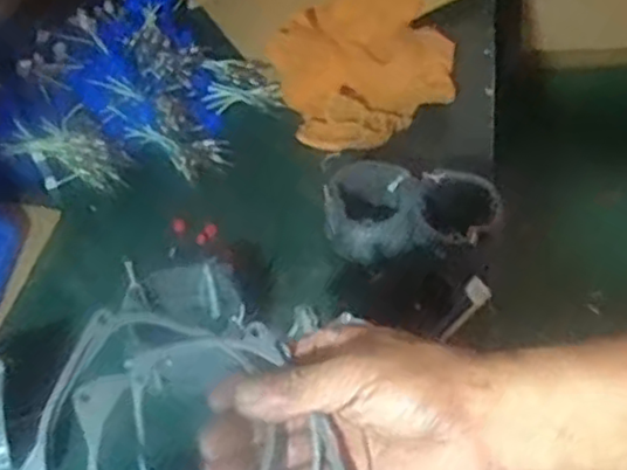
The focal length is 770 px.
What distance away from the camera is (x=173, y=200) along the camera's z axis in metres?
0.977

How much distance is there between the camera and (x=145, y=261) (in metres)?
0.953

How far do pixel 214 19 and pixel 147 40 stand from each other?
0.395 ft

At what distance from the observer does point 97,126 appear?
1.008m

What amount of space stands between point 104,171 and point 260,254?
0.228 meters

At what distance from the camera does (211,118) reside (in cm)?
103.9

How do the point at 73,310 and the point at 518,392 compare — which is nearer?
the point at 518,392

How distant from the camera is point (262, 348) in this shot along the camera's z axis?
0.404 meters

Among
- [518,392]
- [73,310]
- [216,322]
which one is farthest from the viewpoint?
[73,310]

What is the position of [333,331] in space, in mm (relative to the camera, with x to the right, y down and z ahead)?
(11, 51, 413)

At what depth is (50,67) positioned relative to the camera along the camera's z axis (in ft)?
3.434

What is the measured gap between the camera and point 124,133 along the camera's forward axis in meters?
1.007

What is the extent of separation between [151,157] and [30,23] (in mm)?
282

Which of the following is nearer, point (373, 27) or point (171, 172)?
point (171, 172)

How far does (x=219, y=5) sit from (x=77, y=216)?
385mm

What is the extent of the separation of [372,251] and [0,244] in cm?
42.8

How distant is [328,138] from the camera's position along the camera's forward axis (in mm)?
1010

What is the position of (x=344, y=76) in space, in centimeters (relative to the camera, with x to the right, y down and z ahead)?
(4.2, -21.7, 104.4)

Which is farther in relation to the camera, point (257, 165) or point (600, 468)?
point (257, 165)

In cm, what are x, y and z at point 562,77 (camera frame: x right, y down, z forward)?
(63.8, -40.4, 192.7)

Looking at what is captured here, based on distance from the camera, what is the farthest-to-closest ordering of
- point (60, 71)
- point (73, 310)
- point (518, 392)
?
point (60, 71)
point (73, 310)
point (518, 392)

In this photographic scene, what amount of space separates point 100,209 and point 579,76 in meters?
1.391

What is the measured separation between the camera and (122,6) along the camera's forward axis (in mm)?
1107
